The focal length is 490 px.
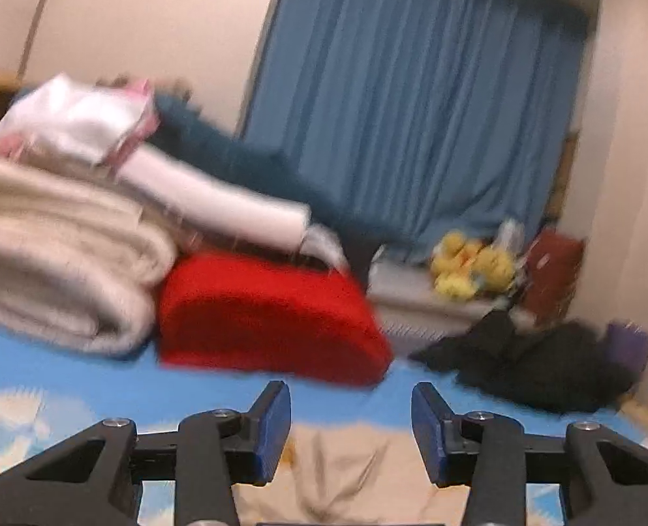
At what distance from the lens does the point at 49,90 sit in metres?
1.156

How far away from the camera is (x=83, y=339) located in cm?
101.9

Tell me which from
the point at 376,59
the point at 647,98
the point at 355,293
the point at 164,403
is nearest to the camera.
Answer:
the point at 164,403

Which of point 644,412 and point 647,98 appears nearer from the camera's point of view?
point 644,412

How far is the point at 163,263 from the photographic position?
3.665 ft

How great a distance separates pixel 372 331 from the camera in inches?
46.82

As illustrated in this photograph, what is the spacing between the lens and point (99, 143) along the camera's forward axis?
106.8 cm

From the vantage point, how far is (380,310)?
1738mm

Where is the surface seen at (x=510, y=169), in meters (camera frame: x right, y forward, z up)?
(0.997, 2.449, 0.511)

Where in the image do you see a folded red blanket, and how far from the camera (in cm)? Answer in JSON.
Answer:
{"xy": [270, 322], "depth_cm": 112.6}

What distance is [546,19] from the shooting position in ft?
7.480

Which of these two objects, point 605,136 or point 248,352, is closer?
point 248,352

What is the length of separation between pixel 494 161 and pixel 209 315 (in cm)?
188.2

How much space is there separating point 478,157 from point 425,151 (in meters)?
0.315

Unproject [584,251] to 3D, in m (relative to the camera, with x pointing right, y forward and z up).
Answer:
(1.045, 1.761, 0.050)

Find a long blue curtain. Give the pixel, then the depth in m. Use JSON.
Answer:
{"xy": [413, 100], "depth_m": 2.275}

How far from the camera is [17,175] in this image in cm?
99.7

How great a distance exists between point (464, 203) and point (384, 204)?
45.2 centimetres

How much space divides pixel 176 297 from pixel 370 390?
1.744 ft
